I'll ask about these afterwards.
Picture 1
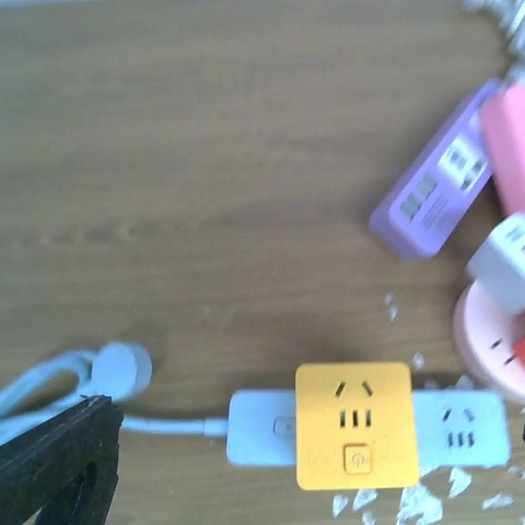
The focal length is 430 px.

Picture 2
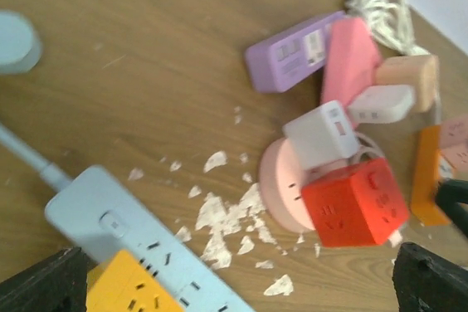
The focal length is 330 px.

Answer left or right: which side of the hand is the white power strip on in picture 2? left
